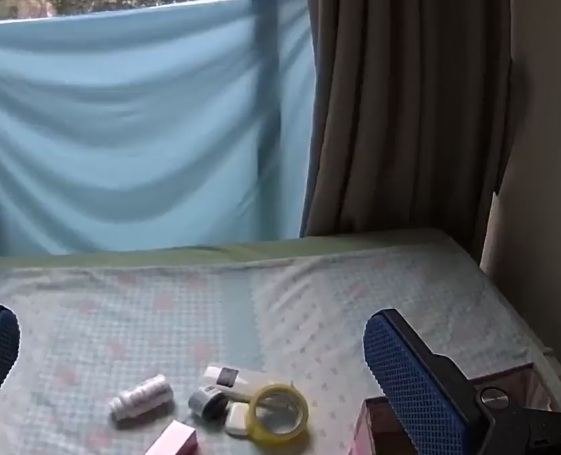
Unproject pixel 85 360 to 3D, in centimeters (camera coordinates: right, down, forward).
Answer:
(-35.9, 26.3, 69.4)

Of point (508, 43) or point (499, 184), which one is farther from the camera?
point (499, 184)

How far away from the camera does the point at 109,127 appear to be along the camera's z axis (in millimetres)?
1067

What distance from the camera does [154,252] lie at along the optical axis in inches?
39.76

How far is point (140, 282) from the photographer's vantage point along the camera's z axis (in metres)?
0.900

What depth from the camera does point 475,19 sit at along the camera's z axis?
34.81 inches

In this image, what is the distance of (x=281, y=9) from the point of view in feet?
3.337

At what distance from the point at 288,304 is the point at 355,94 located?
1.695 feet

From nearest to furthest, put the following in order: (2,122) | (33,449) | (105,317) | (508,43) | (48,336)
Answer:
(33,449), (48,336), (105,317), (508,43), (2,122)

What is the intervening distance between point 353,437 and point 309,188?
0.677 meters

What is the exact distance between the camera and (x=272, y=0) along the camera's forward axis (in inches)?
39.43

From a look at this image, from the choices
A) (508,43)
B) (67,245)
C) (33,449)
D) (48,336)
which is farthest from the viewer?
(67,245)

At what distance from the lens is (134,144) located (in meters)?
1.106

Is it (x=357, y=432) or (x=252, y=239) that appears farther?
(x=252, y=239)

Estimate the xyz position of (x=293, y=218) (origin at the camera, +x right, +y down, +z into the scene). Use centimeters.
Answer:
(4.1, -2.9, 126.6)

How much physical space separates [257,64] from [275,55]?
0.060m

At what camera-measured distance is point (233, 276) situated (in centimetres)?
93.8

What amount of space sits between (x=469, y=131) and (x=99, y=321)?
103.8cm

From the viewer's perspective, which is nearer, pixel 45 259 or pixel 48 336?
pixel 48 336

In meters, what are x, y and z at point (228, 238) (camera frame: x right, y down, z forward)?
(-0.167, 0.036, 1.319)

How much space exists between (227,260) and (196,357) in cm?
30.5

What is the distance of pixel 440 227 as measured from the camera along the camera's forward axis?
120.3 cm

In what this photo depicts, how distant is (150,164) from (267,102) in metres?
0.386
